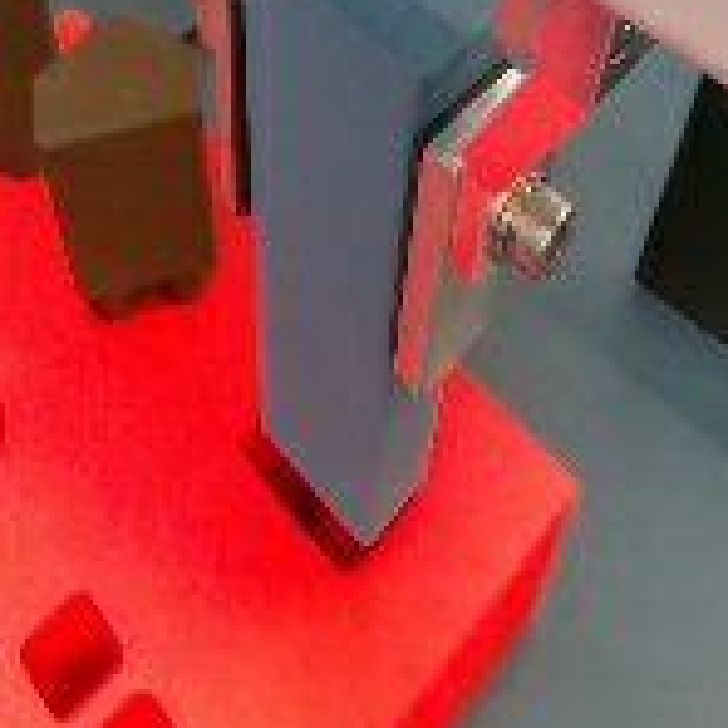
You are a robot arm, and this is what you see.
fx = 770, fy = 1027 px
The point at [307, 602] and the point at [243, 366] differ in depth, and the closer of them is the point at [307, 602].
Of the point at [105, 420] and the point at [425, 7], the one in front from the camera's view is the point at [425, 7].
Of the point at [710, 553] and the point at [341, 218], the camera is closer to the point at [341, 218].
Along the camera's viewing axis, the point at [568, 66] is 9.7 cm out.
